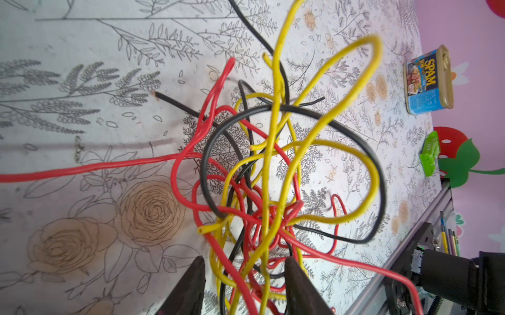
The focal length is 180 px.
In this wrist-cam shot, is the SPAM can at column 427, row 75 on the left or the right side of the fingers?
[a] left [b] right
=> b
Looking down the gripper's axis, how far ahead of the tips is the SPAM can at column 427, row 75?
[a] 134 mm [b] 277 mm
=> b
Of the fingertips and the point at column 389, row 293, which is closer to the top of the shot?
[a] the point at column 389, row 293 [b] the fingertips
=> b
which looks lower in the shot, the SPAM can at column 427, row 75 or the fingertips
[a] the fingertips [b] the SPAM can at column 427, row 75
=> a
